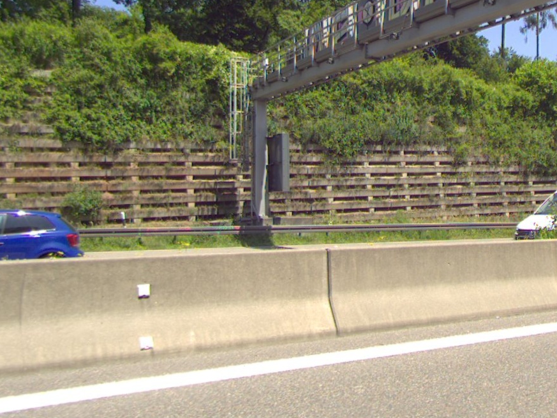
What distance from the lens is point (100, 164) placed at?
28.1 meters

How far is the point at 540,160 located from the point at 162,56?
23994 millimetres

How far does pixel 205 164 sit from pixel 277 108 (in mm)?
4839

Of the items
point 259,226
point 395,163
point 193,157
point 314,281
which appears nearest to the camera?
point 314,281

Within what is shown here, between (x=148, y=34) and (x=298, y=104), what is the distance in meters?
7.91

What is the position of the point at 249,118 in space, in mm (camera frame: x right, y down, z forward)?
(-1387, -4299, 31352)

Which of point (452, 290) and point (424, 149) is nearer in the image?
point (452, 290)

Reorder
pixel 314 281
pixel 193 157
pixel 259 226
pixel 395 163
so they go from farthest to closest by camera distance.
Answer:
pixel 395 163 > pixel 193 157 > pixel 259 226 > pixel 314 281

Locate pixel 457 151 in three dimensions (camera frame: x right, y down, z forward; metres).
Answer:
(10.49, -3.21, 35.78)

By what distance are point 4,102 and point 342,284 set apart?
2435cm

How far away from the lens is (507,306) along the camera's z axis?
700 centimetres

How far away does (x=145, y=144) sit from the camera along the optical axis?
29.1 metres

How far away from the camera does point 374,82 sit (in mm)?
34582

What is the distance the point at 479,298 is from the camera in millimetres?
6912

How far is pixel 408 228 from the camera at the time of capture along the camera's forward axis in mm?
29020

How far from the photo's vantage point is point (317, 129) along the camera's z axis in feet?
106

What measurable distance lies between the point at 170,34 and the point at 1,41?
6.98 m

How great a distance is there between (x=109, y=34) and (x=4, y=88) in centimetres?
495

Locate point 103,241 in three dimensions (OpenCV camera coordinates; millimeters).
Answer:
(-3413, 604, 13090)

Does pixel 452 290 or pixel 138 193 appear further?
pixel 138 193

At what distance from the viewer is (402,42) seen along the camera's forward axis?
1751 centimetres

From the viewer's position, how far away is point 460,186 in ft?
117

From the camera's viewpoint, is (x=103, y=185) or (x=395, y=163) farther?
(x=395, y=163)
